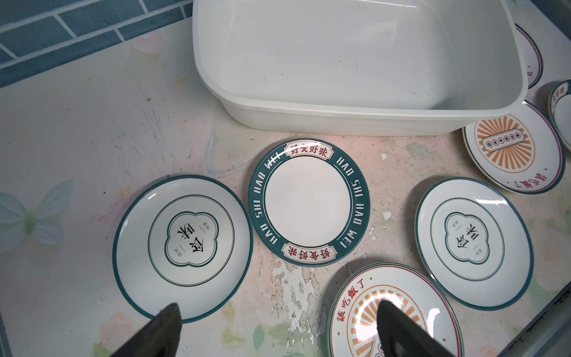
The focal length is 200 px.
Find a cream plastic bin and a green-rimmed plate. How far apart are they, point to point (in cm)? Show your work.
Cream plastic bin: pixel (348, 67), depth ≈ 36.6 cm
Green-rimmed plate: pixel (308, 191), depth ≈ 31.0 cm
Offset across the image ≈ 22.8 cm
Depth offset = 36.6 − 31.0 = 5.6 cm
Distance = √(offset across the image² + depth offset²) = √(22.8² + 5.6²) = 23.5 cm
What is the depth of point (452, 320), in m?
0.273
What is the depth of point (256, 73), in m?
0.346
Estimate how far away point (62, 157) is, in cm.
30.4
